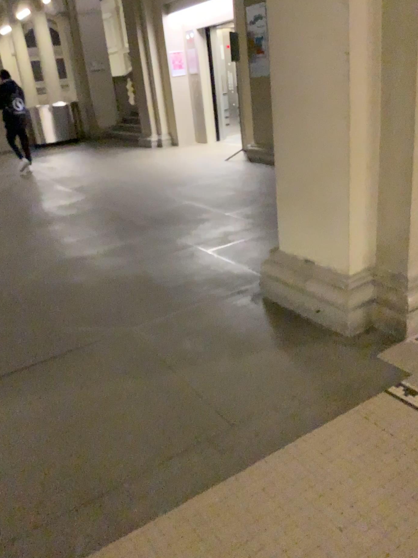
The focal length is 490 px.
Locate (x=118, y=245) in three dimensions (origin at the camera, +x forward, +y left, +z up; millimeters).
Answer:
(4241, 793, 294)

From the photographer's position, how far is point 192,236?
4.24 meters

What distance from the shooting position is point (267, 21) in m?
2.45

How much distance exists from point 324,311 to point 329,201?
561 millimetres

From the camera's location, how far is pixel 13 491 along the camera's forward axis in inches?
68.3

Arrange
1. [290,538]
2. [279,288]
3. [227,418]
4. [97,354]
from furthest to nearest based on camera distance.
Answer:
1. [279,288]
2. [97,354]
3. [227,418]
4. [290,538]

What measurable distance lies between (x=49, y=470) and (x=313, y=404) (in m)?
1.05

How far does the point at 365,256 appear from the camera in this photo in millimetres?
2465

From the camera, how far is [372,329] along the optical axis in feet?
8.10

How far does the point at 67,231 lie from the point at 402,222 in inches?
133

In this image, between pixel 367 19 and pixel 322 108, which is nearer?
pixel 367 19

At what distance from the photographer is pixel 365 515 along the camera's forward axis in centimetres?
147

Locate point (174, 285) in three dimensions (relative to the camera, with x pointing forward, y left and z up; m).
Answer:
(3.28, 0.23, -0.05)

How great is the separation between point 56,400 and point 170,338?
68 cm

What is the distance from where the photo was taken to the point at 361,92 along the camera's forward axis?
2143 mm

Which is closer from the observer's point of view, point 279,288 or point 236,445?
point 236,445

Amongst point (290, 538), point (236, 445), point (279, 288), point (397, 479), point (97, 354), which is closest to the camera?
point (290, 538)

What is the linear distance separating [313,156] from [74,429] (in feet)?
5.48

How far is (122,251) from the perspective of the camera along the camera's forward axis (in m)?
4.06

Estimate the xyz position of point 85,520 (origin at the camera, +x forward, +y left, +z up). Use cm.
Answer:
(157, 39, -77)

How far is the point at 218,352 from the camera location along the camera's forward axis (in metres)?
2.46

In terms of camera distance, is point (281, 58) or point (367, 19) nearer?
point (367, 19)

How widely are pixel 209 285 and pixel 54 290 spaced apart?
111 cm
